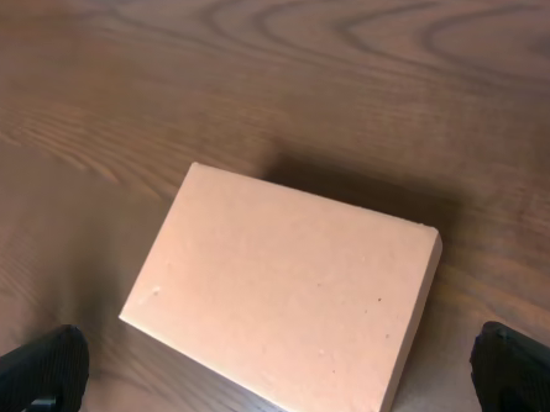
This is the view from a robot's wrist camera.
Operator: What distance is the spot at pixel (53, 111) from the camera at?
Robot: 59.2 cm
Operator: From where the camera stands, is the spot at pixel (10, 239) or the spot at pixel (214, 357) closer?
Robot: the spot at pixel (214, 357)
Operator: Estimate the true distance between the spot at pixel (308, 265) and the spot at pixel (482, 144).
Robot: 20.0 cm
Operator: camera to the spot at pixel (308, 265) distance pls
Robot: 26.3 cm
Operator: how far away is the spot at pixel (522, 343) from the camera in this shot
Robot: 8.1 cm
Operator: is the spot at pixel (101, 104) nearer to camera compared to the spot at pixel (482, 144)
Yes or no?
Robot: no
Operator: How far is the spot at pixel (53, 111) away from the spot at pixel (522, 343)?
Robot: 65.8 cm
